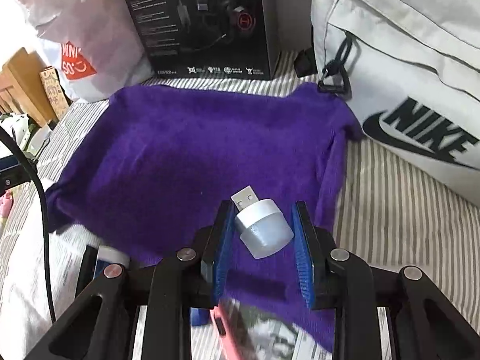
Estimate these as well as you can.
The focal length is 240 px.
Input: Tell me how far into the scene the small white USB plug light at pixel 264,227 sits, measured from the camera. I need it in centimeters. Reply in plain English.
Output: Looking through the camera, the small white USB plug light at pixel 264,227 is about 10.4 cm away.
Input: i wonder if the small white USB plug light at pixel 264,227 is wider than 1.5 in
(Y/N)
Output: N
